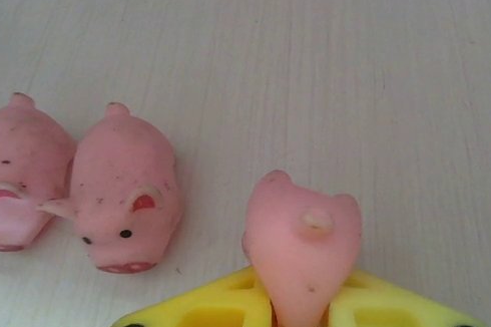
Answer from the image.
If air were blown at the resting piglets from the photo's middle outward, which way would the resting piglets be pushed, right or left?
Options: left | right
left
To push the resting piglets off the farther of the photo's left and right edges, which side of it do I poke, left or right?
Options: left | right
left
